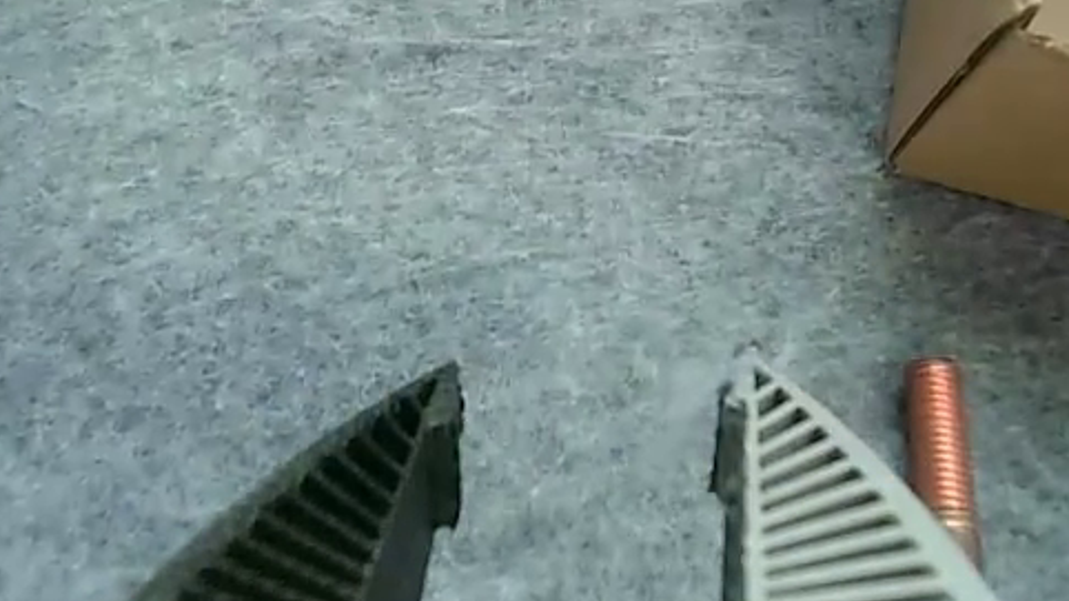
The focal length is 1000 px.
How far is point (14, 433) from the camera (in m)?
0.17
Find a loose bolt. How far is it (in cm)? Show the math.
Position in the image: (941, 446)
Opposite edges: (907, 467), (973, 461)
Span in pixels = sqrt((973 - 907)^2 + (467 - 461)^2) = 66 px
True span ≈ 1.1 cm
Depth = focal length * true span / span in pixels = 1000 * 1.1 / 66 = 16.7 cm
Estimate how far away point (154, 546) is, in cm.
16.2
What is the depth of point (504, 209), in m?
0.19
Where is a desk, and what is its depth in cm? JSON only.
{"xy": [258, 45], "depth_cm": 20.3}
